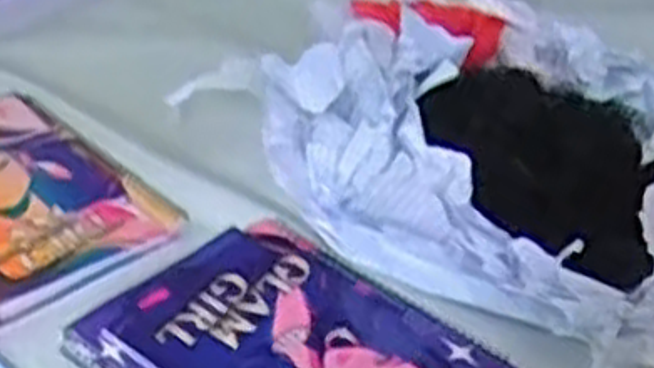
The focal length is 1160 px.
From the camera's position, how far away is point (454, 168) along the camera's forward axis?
0.699m

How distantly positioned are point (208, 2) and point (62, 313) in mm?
433

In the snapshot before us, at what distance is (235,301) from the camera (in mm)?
711

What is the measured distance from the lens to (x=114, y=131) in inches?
34.29

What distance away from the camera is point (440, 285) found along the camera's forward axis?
2.369ft

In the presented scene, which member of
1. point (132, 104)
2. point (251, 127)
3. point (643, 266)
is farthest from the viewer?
point (132, 104)

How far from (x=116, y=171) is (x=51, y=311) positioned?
0.508ft

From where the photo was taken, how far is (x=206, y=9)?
3.422 feet

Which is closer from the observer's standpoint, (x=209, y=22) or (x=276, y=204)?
(x=276, y=204)

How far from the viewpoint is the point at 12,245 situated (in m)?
0.731

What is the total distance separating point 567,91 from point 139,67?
1.252 feet

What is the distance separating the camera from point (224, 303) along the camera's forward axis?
0.708 metres

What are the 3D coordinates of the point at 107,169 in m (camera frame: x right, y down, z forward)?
(-0.154, -0.010, 0.819)

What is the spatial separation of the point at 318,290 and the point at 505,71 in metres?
0.239

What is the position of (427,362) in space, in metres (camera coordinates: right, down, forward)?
(0.059, 0.105, 0.687)

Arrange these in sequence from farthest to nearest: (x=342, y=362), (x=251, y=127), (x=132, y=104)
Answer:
(x=132, y=104)
(x=251, y=127)
(x=342, y=362)

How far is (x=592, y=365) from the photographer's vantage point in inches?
27.40

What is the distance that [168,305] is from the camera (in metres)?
0.700

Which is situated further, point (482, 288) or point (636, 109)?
point (636, 109)

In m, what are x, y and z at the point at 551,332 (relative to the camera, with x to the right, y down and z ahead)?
(0.135, 0.089, 0.701)

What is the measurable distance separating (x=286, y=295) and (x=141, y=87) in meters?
0.349

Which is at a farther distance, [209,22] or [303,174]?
[209,22]

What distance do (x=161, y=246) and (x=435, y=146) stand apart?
188mm
